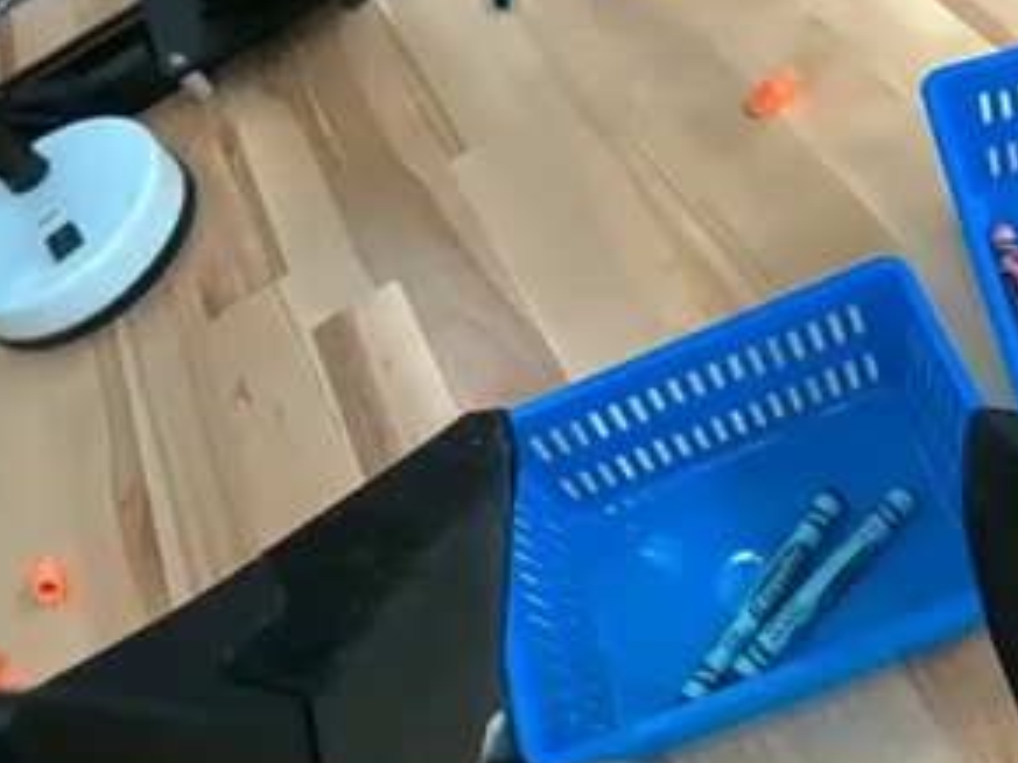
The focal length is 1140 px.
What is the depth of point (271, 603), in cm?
6.6
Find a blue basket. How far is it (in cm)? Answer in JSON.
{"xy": [809, 397], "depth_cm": 39.0}
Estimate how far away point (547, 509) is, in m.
0.39
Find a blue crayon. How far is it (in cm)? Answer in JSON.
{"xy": [802, 544], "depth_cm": 36.8}
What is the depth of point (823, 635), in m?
0.35
